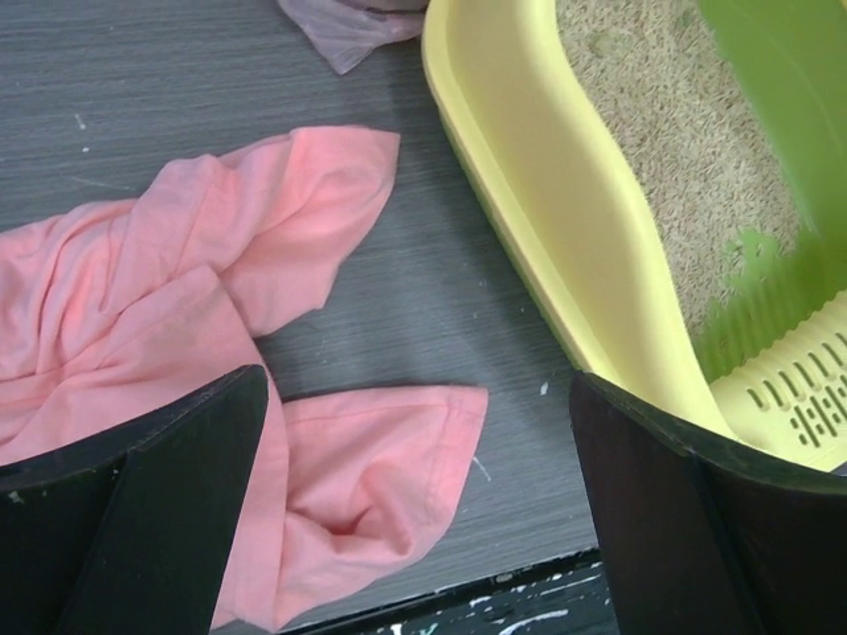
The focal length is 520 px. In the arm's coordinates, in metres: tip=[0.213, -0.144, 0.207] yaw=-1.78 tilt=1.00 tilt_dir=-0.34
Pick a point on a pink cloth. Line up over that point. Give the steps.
Pink cloth: pixel (134, 300)
Where the gripper would land: (359, 375)
Error right in the image ~ -0.122 m
Error up in the image ~ 0.037 m
Image right, in the arm's axes = (cos(yaw), sin(yaw)) = (cos(-1.78), sin(-1.78)) = (-0.208, -0.978)
Image up, in the arm's axes = (-sin(yaw), cos(yaw)) = (0.978, -0.208)
Move = error right * image right + error up * image up = -0.122 * (-0.208, -0.978) + 0.037 * (0.978, -0.208) = (0.062, 0.112) m
Target = tip + move = (0.213, -0.144) + (0.062, 0.112) = (0.275, -0.032) m
Length of the move = sqrt(0.062**2 + 0.112**2) = 0.128 m
Lined up to begin with (within 0.02 m)? 0.128 >= 0.02, so no
